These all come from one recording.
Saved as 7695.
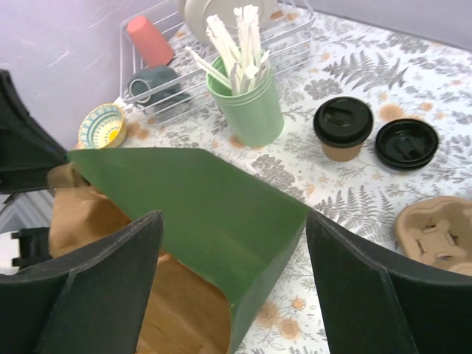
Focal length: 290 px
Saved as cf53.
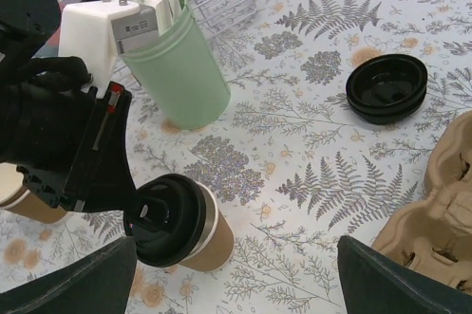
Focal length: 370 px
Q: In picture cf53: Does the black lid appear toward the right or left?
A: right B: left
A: A
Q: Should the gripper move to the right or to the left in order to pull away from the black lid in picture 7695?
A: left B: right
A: A
